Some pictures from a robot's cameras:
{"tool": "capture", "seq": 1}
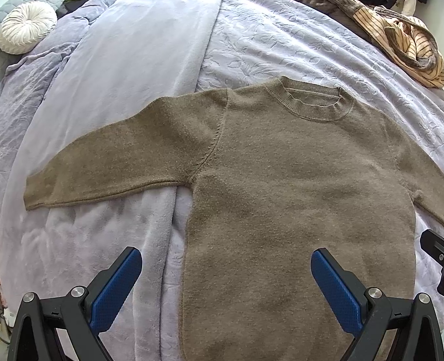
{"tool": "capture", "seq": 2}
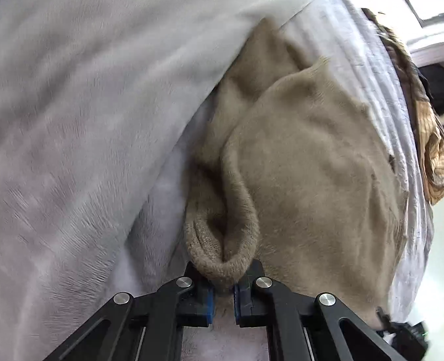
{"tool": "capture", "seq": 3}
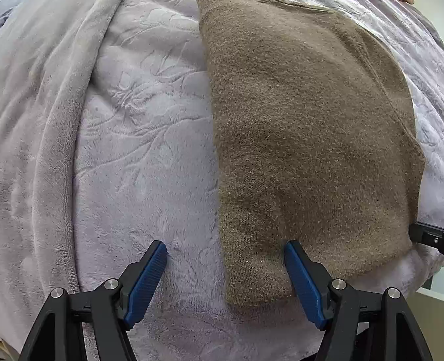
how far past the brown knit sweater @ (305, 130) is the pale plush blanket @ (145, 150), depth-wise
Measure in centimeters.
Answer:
roughly 2.4 centimetres
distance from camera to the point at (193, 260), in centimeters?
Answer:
roughly 11.3 centimetres
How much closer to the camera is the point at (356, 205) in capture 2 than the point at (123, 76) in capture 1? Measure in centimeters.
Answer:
20.7 centimetres
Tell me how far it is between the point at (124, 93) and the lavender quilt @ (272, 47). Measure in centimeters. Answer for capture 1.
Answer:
roughly 34.9 centimetres
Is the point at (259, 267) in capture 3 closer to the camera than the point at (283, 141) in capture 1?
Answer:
yep
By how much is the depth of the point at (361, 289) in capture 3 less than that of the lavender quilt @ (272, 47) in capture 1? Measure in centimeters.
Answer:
28.3 centimetres
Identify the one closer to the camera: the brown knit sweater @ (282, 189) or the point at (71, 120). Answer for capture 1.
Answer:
the brown knit sweater @ (282, 189)
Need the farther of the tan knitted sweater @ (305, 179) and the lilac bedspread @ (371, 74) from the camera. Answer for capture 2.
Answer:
the lilac bedspread
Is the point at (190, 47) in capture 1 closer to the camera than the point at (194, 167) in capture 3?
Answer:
nope
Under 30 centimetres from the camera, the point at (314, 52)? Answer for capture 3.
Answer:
yep
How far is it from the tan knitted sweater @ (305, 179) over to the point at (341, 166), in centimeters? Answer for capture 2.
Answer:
roughly 5.6 centimetres
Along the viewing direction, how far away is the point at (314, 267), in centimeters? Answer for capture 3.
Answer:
roughly 8.0 centimetres
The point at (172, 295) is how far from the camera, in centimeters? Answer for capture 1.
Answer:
roughly 25.3 centimetres
